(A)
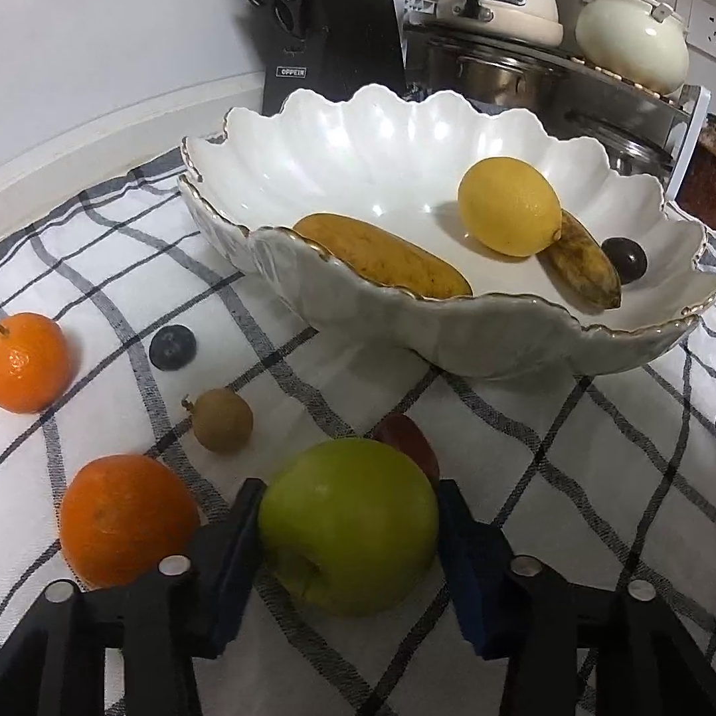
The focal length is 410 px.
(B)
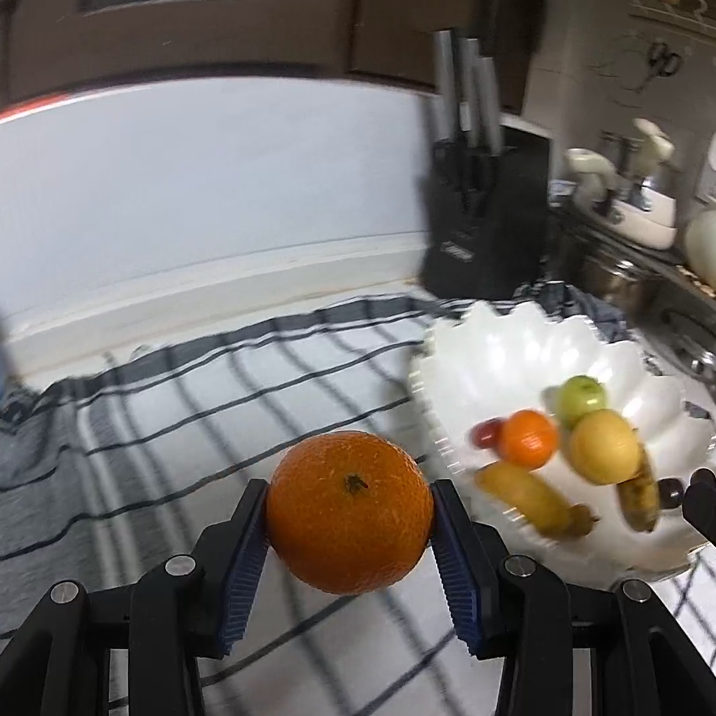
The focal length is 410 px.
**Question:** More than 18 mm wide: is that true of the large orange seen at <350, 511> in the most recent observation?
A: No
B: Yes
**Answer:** B: Yes

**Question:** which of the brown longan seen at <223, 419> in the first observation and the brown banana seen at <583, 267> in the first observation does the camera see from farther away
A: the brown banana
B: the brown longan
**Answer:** A: the brown banana

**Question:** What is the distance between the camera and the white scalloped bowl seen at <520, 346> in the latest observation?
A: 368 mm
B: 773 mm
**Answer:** A: 368 mm

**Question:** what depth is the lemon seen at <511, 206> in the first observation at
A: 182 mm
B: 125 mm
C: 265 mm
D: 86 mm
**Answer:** A: 182 mm

